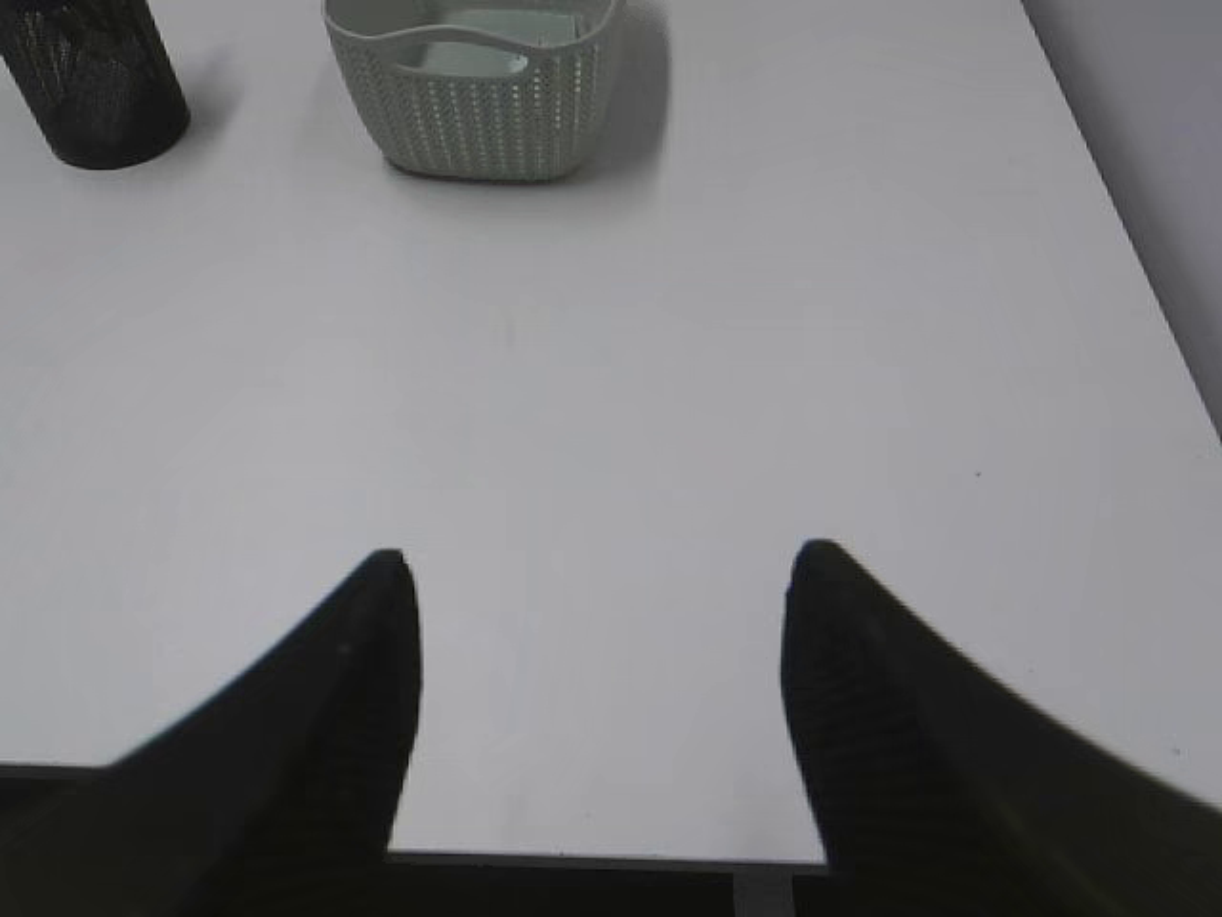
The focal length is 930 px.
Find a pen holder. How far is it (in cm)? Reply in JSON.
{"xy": [86, 79], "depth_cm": 48.6}
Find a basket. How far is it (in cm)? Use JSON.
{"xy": [480, 98], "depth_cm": 46.4}
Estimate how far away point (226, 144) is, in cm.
53.5
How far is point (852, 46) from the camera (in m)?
0.597
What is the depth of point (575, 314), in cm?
45.6
